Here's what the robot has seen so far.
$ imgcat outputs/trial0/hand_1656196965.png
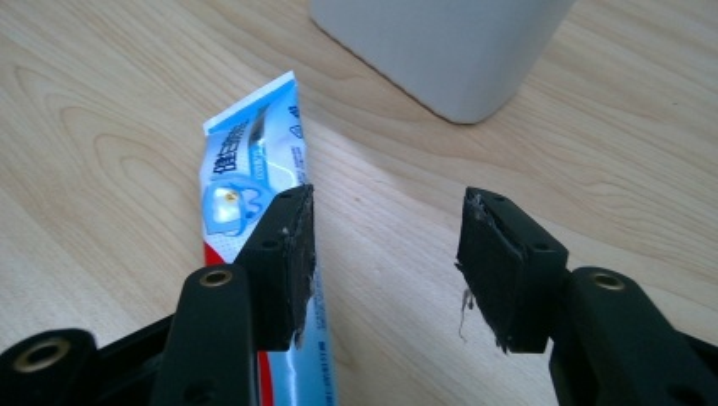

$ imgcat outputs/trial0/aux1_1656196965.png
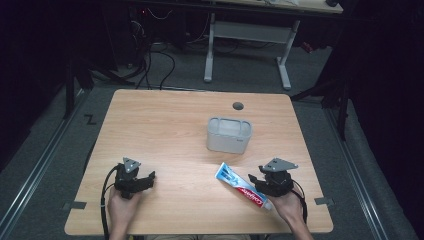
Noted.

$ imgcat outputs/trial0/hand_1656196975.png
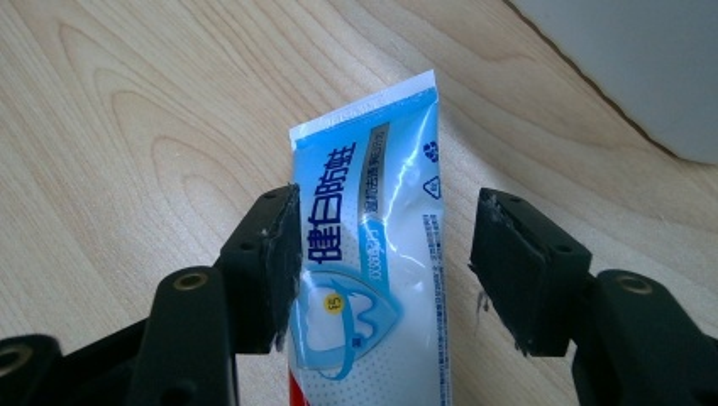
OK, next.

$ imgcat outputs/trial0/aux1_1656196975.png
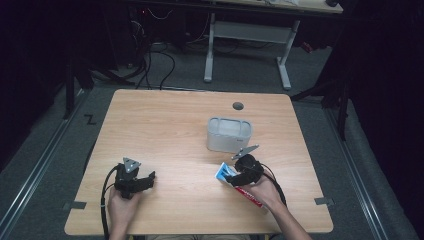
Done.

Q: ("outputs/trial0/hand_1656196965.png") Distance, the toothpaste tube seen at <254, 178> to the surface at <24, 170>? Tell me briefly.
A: approx 12.3 cm
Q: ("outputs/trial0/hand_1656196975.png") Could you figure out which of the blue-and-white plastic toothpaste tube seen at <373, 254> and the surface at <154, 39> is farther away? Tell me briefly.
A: I think the surface at <154, 39>.
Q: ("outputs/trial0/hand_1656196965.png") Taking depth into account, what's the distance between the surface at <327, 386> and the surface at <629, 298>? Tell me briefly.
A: I get 9.1 cm.
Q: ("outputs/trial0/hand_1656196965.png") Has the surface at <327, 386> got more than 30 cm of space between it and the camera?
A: Nope
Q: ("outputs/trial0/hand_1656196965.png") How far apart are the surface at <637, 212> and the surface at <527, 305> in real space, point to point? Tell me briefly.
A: The distance is about 16.7 cm.
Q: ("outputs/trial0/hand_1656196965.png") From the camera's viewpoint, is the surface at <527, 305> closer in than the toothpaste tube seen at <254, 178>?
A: Yep
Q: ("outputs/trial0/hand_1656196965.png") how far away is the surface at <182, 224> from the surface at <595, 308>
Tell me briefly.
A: I get 16.6 cm.
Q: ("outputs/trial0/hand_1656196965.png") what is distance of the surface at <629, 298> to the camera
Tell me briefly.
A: I'd say 6.3 cm.
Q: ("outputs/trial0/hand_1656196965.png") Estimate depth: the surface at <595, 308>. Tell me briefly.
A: Approximately 6.1 cm.
